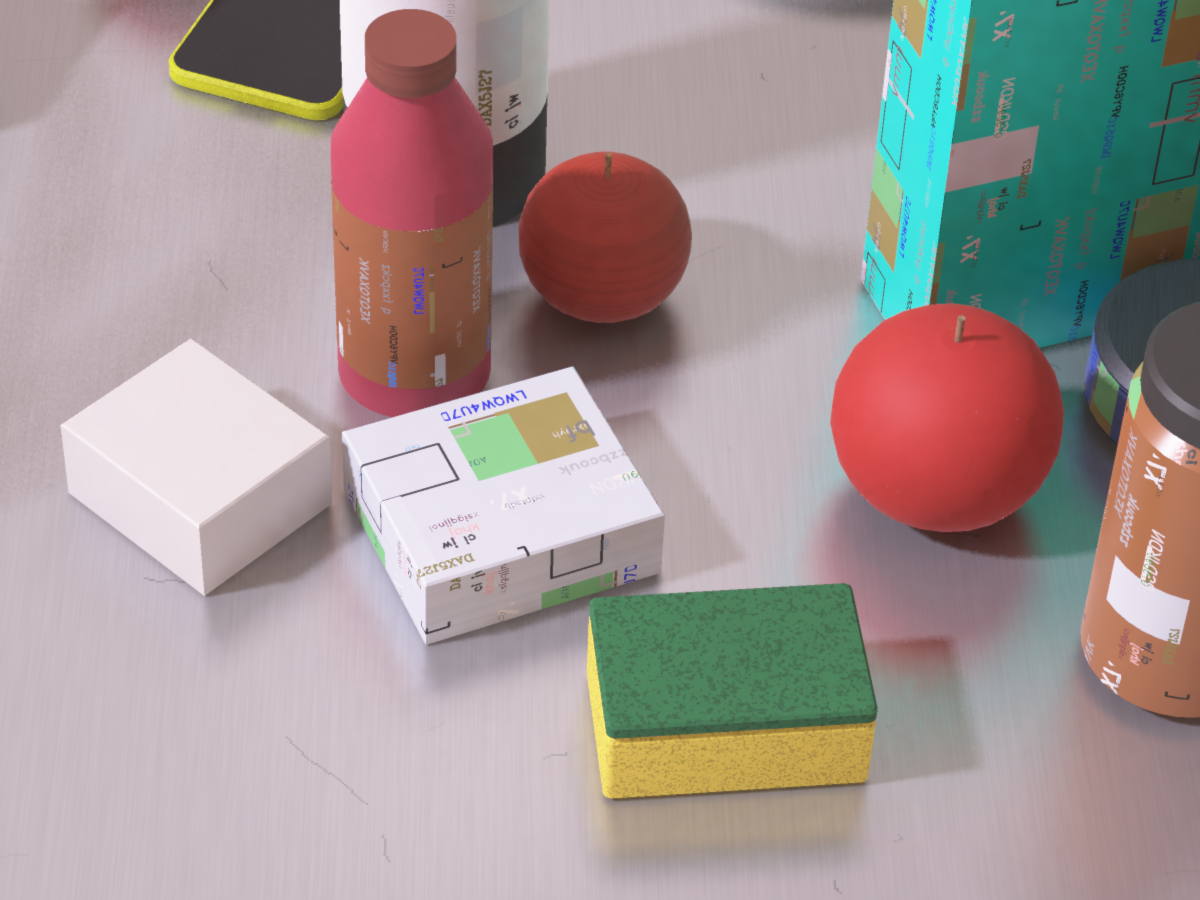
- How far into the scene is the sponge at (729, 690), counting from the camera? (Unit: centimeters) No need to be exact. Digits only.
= 104
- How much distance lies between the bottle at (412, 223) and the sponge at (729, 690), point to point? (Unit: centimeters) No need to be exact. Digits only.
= 19
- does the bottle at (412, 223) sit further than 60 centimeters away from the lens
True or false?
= true
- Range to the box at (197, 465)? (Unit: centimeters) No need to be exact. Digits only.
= 110
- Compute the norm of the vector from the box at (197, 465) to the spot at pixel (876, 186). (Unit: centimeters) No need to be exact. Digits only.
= 27
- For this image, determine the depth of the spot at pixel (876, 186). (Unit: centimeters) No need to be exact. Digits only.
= 119
